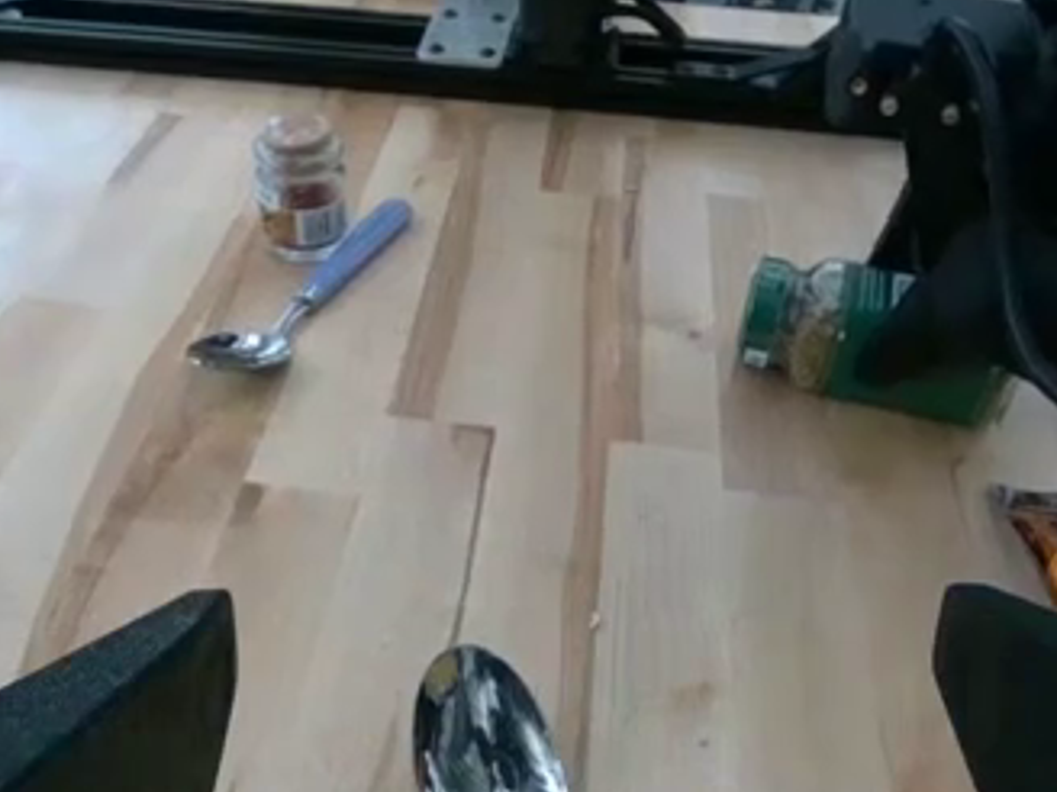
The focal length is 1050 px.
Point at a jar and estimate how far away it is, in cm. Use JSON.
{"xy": [301, 162], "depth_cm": 46.0}
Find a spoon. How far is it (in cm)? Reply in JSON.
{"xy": [494, 787], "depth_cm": 27.7}
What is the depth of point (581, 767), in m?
0.304
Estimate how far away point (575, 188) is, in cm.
54.4
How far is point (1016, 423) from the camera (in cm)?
42.2
